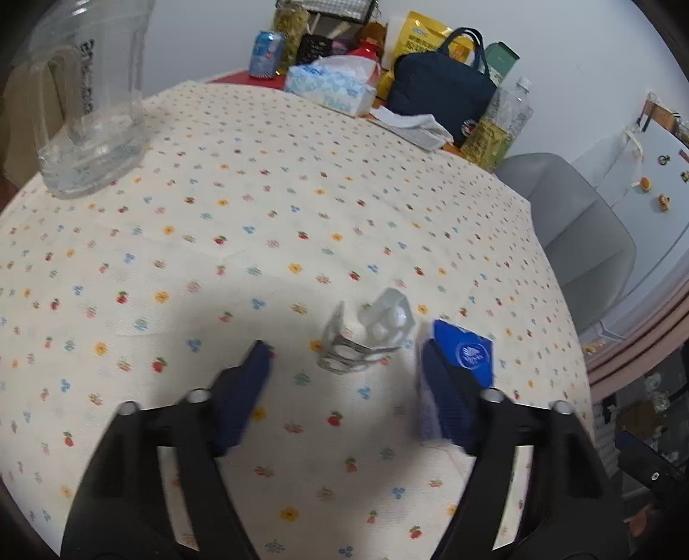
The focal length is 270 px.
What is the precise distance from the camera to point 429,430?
4.51 inches

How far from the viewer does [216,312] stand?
12.5 centimetres

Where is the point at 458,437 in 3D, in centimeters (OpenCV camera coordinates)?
(3.8, 5.3, 6.9)

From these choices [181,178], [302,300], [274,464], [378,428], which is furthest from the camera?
[181,178]

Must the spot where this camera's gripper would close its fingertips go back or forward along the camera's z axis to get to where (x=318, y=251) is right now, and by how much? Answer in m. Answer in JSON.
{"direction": "forward", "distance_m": 0.042}

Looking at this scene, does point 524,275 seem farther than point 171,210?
Yes

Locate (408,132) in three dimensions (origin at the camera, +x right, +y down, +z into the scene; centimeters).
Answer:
(11.4, -25.7, 41.4)

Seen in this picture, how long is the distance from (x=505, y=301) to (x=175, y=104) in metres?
0.47

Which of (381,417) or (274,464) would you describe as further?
(381,417)

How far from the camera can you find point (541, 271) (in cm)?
28.8

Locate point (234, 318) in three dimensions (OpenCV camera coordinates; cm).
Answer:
(-5.7, 2.2, 12.7)

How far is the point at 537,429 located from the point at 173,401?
0.467 feet

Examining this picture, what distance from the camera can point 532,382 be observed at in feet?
0.54

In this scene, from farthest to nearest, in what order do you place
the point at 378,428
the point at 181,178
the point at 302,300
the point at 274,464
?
the point at 181,178
the point at 302,300
the point at 378,428
the point at 274,464

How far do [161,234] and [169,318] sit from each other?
0.204 ft

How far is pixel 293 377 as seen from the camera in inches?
4.70

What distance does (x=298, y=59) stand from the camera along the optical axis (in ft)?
1.64

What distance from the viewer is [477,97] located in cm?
40.0

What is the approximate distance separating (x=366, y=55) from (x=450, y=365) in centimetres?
56.0

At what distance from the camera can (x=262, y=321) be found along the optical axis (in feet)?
0.43

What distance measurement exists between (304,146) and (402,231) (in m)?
0.14

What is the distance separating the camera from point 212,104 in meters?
0.28

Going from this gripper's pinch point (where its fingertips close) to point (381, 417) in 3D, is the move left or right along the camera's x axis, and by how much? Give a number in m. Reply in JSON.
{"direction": "right", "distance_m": 0.019}

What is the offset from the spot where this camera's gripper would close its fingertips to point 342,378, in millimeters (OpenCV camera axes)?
(-1, 17, -4)

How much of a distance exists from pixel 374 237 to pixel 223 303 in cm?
12.1

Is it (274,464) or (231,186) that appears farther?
(231,186)

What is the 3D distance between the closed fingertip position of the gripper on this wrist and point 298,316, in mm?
29
